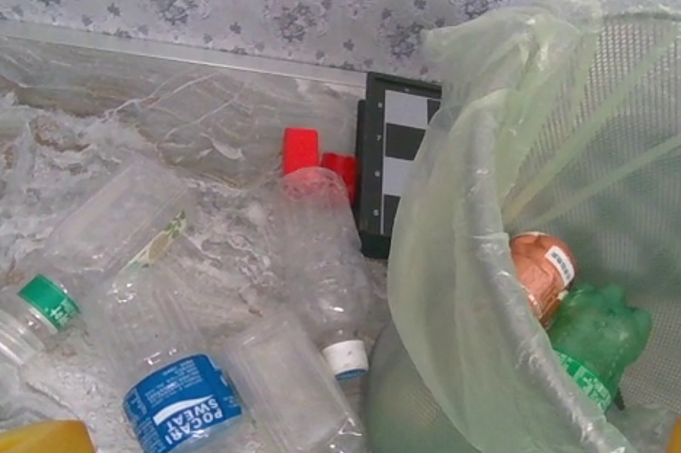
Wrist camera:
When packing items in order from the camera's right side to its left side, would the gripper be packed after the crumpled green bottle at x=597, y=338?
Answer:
Yes
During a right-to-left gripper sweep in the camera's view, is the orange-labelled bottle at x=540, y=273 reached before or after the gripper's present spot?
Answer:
Before
